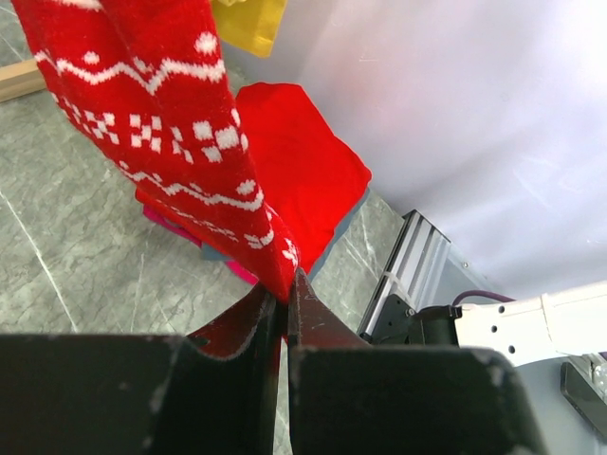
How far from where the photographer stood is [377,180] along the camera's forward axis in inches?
26.20

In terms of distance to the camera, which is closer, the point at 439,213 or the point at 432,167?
the point at 432,167

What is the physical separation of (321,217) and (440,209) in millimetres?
281

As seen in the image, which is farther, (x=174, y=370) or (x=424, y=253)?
(x=424, y=253)

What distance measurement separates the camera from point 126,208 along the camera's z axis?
40.4 centimetres

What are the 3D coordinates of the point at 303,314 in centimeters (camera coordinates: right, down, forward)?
(0.0, 2.1, 9.4)

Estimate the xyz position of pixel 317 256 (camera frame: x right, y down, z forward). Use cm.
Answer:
(1.8, 3.1, 44.4)

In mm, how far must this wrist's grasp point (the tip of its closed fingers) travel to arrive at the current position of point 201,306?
279

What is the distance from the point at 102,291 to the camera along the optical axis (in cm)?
35.7

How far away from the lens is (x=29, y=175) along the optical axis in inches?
14.44

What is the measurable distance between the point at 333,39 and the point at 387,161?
21.1 cm

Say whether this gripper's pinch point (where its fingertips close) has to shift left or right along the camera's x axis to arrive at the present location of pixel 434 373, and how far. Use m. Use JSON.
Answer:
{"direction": "right", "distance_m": 0.017}

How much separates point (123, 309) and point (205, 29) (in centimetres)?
35.6

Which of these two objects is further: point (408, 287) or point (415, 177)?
point (415, 177)

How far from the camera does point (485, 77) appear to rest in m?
0.483

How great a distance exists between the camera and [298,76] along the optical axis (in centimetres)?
59.6

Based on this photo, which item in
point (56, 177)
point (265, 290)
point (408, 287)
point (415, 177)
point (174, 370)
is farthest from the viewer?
point (415, 177)

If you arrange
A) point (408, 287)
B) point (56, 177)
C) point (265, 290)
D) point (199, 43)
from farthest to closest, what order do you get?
point (408, 287) → point (56, 177) → point (265, 290) → point (199, 43)

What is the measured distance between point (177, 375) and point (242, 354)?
0.095 ft

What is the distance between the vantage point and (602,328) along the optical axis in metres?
0.281

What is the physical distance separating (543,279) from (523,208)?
16.4 centimetres

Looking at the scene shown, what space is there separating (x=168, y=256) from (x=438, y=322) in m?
0.294

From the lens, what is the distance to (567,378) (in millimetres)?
683

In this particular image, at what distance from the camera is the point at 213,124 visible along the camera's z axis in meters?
0.071

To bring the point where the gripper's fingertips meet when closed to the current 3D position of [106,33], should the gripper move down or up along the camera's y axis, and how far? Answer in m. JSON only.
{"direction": "up", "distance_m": 0.061}

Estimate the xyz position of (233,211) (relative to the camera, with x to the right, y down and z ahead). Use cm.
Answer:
(-1.7, -0.4, 9.1)

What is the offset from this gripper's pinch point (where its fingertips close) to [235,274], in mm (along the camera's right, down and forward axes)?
(-72, 35, 288)
